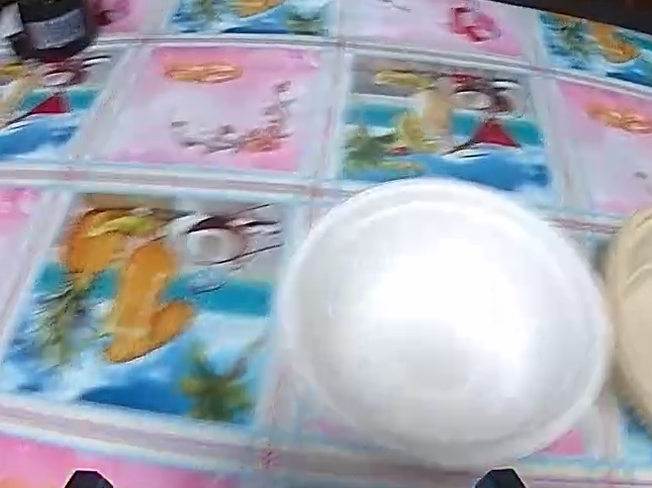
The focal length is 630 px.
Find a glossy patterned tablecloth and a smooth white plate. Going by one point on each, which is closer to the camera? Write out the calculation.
Glossy patterned tablecloth: pixel (163, 119), depth ≈ 36.8 cm
Smooth white plate: pixel (446, 321), depth ≈ 27.4 cm
Comparison: 27.4 < 36.8
Closer: smooth white plate
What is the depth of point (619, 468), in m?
0.238
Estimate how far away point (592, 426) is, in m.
0.250
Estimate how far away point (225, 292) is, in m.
0.294
